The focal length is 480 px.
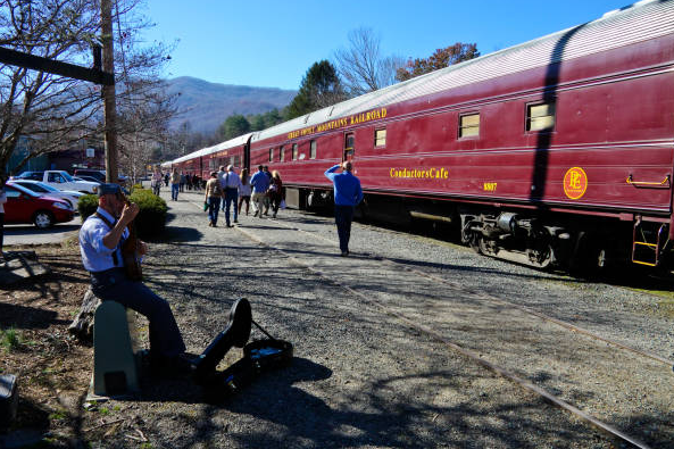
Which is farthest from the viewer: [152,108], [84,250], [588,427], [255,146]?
[255,146]

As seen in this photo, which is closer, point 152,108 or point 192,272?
point 192,272

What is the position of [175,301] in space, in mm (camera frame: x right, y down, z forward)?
(-2077, 995, 6224)

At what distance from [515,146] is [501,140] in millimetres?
357

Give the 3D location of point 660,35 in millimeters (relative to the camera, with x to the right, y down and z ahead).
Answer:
(4366, -2543, 6552)

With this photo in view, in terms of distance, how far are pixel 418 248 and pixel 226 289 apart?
5197mm

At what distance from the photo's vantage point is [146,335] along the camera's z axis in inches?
201

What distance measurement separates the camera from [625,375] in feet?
13.9

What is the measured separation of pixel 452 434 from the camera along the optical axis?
3.21 metres

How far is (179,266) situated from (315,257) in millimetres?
2502

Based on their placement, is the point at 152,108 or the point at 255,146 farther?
the point at 255,146

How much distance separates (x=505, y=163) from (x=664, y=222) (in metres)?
3.02

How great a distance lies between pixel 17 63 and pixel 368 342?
17.6 ft

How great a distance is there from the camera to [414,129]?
11499 mm

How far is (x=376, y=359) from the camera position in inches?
175

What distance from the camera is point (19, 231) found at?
46.7ft

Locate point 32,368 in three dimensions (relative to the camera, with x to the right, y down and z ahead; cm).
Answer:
(-266, 126, 422)

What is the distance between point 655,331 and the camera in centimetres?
555

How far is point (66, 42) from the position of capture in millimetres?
6945

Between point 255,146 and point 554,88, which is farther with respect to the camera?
point 255,146

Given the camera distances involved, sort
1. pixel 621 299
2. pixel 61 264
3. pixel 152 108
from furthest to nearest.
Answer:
pixel 152 108 → pixel 61 264 → pixel 621 299

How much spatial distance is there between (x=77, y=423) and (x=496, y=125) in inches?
322

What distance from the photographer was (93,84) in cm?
873
